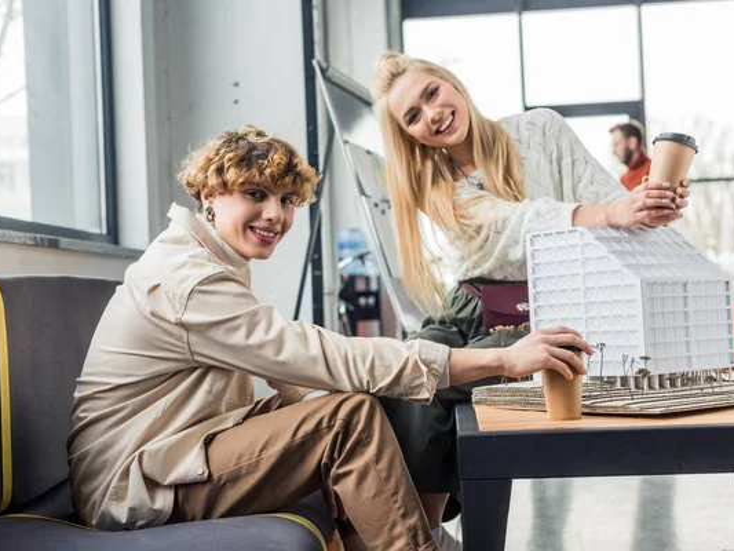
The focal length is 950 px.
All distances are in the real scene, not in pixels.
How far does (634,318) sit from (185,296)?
64 centimetres

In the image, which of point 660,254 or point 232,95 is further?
point 232,95

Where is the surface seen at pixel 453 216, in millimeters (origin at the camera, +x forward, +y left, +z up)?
(2033, -185, 125)

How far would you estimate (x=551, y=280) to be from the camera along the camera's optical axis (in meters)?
1.47

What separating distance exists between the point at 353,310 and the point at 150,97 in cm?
294

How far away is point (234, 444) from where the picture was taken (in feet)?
4.70

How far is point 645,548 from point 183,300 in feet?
5.04

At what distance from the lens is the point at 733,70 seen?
24.1ft

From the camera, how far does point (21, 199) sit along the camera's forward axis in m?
2.53

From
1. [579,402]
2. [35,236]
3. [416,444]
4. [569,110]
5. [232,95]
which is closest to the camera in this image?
[579,402]

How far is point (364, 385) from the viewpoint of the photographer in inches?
55.4

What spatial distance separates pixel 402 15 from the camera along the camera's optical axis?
298 inches

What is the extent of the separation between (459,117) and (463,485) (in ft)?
3.77

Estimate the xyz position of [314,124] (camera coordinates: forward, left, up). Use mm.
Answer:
(3262, 179, 517)

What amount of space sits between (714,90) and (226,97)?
5095 mm

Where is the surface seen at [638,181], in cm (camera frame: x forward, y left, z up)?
(552, -157, 55)

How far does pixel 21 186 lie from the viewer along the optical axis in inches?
99.8

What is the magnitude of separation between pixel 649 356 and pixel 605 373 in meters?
0.09

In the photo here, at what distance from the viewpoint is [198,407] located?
1496 millimetres

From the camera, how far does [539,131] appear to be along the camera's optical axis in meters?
2.20

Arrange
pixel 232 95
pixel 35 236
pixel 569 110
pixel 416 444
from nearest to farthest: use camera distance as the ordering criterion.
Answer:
pixel 416 444 → pixel 35 236 → pixel 232 95 → pixel 569 110

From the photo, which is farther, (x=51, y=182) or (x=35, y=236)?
(x=51, y=182)

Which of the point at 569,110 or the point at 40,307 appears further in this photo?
the point at 569,110
